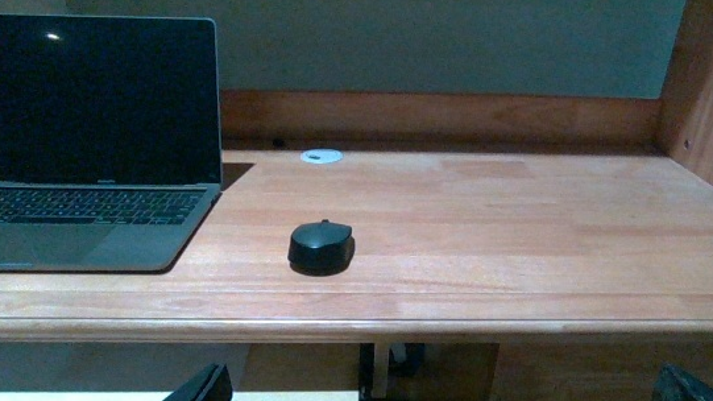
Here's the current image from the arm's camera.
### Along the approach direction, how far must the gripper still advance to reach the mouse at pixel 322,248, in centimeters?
35.2 centimeters

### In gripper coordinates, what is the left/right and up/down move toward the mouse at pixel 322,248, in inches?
Left by 2.8 inches, down by 6.4 inches

